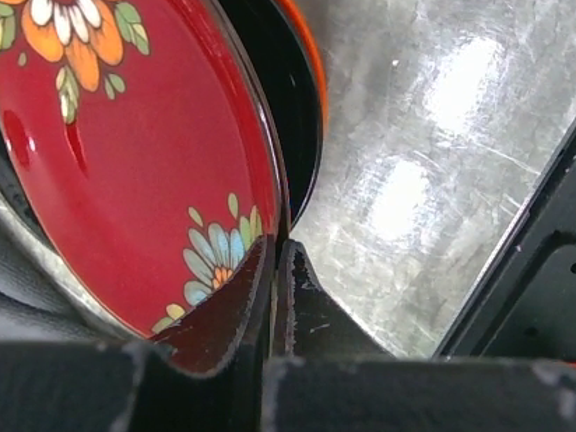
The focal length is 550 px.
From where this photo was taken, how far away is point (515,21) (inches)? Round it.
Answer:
9
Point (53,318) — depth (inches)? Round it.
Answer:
12
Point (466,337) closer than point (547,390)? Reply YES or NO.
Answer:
NO
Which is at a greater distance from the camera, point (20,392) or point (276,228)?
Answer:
point (276,228)
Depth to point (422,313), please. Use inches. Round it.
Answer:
11
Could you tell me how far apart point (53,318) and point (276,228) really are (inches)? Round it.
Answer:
8
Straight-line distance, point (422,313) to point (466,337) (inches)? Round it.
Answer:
1
